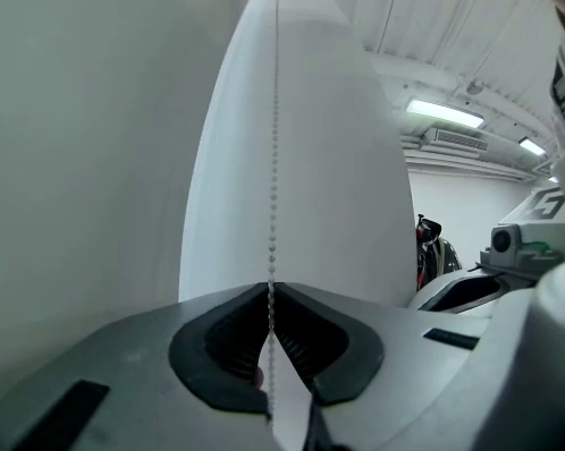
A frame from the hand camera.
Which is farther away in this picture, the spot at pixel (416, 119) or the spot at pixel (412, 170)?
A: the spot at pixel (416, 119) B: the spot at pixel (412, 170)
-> B
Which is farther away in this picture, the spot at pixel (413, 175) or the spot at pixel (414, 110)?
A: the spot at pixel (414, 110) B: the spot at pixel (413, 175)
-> B
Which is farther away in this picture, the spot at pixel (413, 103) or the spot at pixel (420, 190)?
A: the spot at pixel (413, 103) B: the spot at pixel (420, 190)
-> B
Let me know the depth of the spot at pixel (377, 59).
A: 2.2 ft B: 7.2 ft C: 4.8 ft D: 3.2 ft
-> D
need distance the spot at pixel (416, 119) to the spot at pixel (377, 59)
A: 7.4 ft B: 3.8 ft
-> B
